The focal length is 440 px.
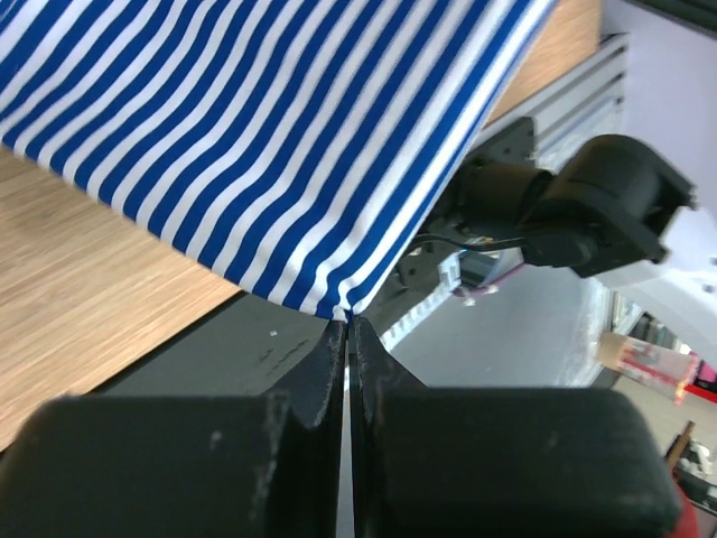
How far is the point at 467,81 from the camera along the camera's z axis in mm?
123

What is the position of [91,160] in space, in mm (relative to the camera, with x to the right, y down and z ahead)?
(-90, -37, 146)

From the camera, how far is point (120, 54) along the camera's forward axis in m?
0.151

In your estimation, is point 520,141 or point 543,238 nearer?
point 543,238

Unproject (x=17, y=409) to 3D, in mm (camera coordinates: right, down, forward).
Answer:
(-160, 65, 203)

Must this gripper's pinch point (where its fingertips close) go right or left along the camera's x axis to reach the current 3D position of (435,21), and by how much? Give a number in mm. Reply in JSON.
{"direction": "right", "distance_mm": 25}

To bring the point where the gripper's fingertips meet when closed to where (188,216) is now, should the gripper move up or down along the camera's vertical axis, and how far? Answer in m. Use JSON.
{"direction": "up", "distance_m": 0.035}

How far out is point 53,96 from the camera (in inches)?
5.90

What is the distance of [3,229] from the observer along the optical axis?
7.11 inches

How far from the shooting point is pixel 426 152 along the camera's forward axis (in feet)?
0.419

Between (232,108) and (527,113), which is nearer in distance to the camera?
(232,108)

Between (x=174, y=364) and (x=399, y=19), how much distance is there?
0.687 ft

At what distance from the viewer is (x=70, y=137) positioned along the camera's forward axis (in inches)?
5.82

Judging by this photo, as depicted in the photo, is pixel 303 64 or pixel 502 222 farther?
pixel 502 222

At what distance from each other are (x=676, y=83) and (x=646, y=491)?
617 millimetres

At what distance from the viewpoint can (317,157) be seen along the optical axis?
0.445ft

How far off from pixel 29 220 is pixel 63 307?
4.3cm

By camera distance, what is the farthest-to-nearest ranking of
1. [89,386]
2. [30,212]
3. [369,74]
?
[89,386], [30,212], [369,74]

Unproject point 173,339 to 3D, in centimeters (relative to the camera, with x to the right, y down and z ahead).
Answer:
(-10.5, 3.8, 24.6)

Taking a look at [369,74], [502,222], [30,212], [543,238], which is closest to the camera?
[369,74]

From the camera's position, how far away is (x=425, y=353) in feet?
1.365

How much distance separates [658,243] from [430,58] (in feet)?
0.713

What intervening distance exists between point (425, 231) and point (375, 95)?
233 millimetres

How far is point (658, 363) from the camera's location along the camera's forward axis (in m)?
0.706

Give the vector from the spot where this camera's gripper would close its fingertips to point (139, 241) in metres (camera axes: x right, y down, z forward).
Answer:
(-0.107, -0.033, 0.069)

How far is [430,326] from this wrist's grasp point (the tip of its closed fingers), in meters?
0.270

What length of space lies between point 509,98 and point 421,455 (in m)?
0.415
